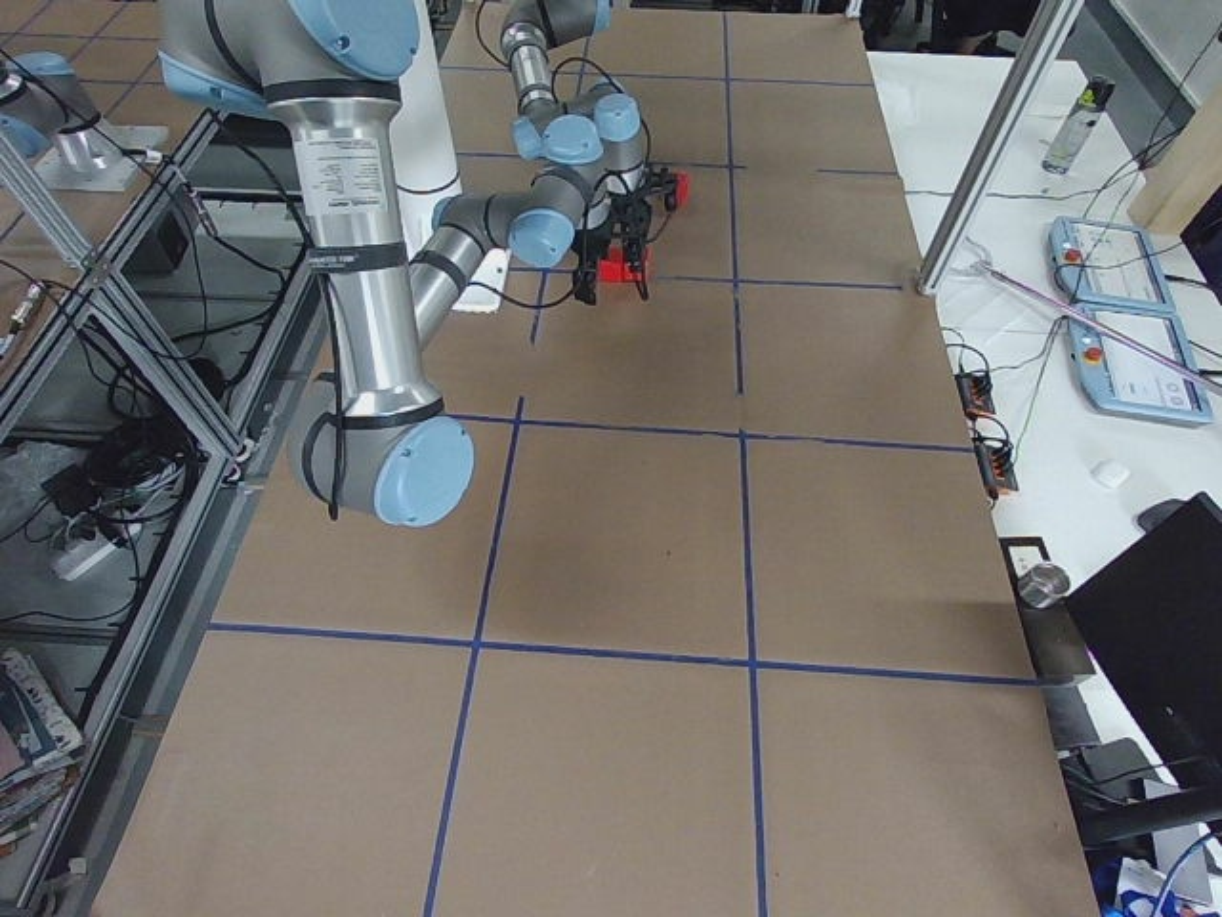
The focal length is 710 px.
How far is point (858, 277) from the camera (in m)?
1.470
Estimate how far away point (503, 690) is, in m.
0.984
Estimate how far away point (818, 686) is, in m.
0.987
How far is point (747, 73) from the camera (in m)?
1.953
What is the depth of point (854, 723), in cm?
96.0
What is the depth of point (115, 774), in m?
1.711
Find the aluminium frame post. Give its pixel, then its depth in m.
(1032, 69), 1.064 m
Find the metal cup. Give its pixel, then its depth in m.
(1043, 583), 1.089 m
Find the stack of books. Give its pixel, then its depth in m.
(41, 749), 1.524 m
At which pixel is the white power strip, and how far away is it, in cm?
(88, 553), 188.4 cm
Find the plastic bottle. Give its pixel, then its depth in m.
(1089, 106), 1.748 m
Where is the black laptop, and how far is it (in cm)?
(1152, 623), 85.8 cm
